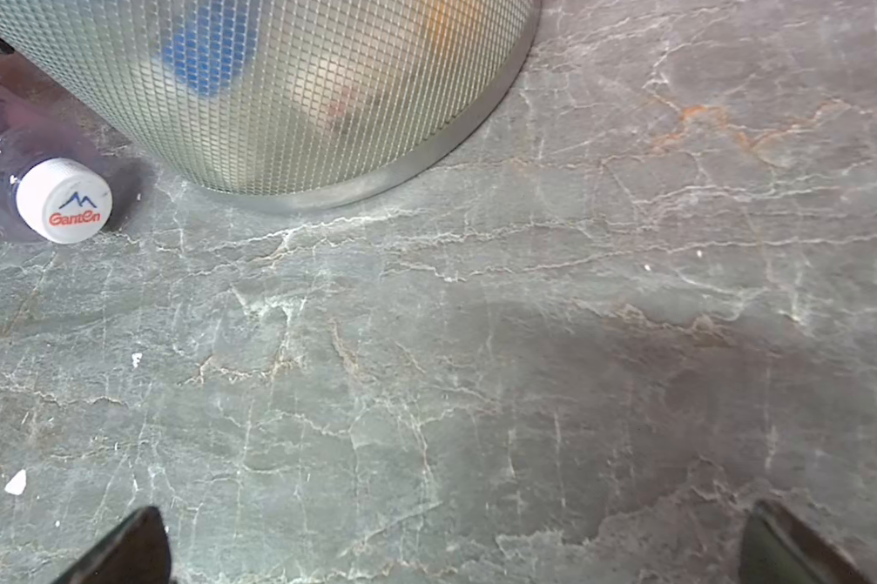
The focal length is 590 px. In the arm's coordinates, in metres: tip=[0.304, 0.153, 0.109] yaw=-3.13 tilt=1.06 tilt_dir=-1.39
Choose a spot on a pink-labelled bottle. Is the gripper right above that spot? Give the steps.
Pink-labelled bottle: pixel (12, 164)
Where the gripper would land: (532, 569)
Gap right in the picture: about -0.201 m
Gap up in the picture: about 0.141 m
Picture right, in the arm's axes = (cos(yaw), sin(yaw)) = (cos(-3.13), sin(-3.13)) = (-1.000, -0.012)
Picture up, in the arm's axes = (-sin(yaw), cos(yaw)) = (0.012, -1.000)
Move = gap right * picture right + gap up * picture up = -0.201 * (-1.000, -0.012) + 0.141 * (0.012, -1.000) = (0.203, -0.139) m
Goal = tip + move = (0.304, 0.153) + (0.203, -0.139) = (0.507, 0.014) m
Length of the move = sqrt(0.203^2 + (-0.139)^2) = 0.246 m
Lined up (within 0.02 m)? 0.246 >= 0.02, so no
